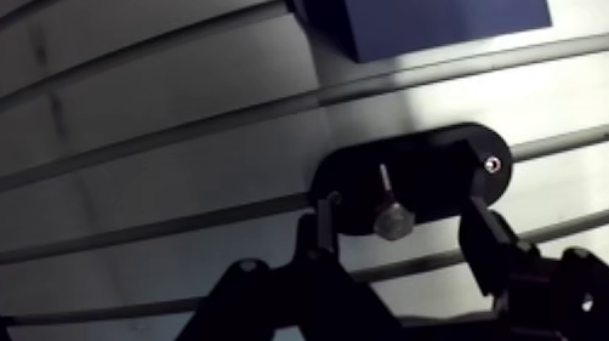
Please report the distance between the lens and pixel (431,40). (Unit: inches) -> Its depth is about 6.1 inches.
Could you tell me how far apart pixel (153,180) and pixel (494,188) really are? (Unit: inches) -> Somewhere around 7.2 inches.
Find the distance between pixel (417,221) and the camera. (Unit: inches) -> Looks like 9.1 inches.
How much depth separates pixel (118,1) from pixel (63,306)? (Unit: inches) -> By about 1.9 inches.
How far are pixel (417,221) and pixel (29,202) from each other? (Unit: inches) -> About 9.4 inches apart.
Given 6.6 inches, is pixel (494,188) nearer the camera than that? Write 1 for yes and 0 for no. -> 0
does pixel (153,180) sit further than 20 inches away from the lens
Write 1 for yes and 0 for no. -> 0
